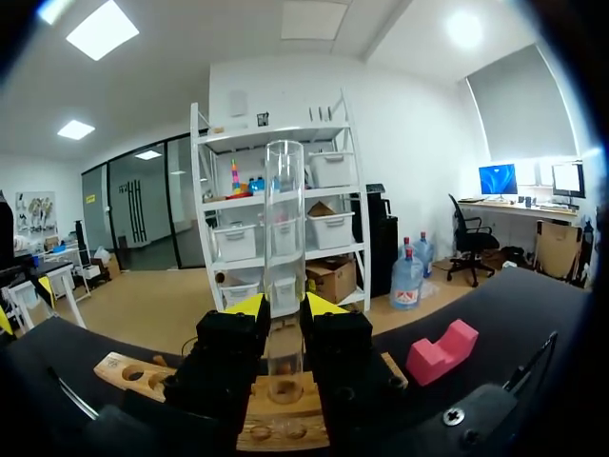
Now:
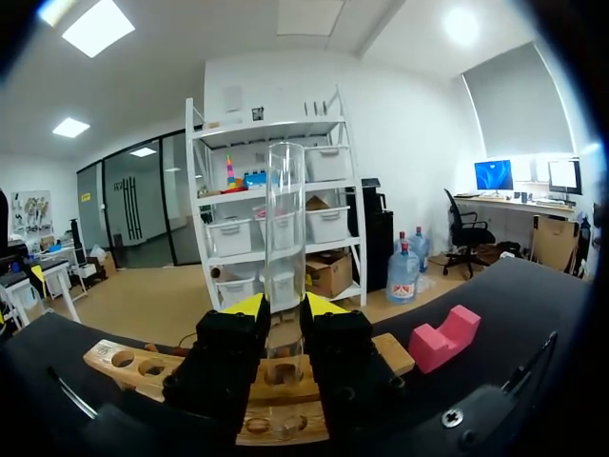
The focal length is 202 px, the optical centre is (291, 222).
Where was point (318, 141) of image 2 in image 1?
[323, 147]
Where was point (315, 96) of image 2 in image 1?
[320, 102]
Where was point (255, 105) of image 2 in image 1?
[260, 110]
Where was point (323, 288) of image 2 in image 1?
[326, 294]
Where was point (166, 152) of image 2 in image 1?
[171, 156]
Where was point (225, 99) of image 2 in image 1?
[231, 104]
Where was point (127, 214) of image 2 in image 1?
[131, 217]
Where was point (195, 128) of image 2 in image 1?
[200, 132]
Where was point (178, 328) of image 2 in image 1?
[181, 332]
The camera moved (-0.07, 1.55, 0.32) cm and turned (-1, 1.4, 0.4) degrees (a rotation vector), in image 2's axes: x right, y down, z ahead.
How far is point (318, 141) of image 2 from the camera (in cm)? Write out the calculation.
Same point in image 1: (323, 147)
Lens distortion: small
With the camera's turn undone = (323, 147) rotated by (1, -1.4, -0.4) degrees = (318, 143)
Shift in y = 143 - 141 = 2 px, too small to triangulate
Estimated depth ~ 173.3 cm
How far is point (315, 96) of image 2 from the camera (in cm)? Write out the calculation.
Same point in image 1: (320, 102)
Lens distortion: too large to triangulate
Estimated depth ~ 168.4 cm
